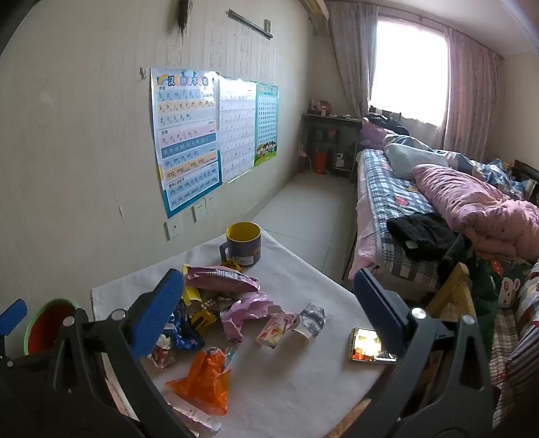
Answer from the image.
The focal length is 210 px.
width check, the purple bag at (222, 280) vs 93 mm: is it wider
No.
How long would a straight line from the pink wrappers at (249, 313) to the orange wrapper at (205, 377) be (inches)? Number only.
5.9
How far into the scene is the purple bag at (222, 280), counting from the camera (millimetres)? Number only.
393
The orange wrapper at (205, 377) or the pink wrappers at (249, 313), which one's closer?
orange wrapper
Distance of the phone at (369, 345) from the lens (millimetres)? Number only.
293
